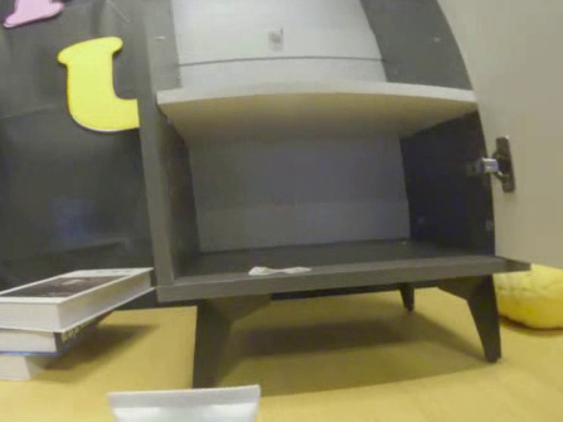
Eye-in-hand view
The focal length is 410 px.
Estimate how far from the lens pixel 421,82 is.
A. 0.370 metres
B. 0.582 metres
B
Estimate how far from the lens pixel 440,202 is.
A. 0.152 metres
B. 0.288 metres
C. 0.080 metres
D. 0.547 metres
D
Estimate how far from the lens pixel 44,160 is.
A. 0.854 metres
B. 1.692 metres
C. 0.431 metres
A
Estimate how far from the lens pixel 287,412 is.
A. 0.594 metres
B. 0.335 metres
B
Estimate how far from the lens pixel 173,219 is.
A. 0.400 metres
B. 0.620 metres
A
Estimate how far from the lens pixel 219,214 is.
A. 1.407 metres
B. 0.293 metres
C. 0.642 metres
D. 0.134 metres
C
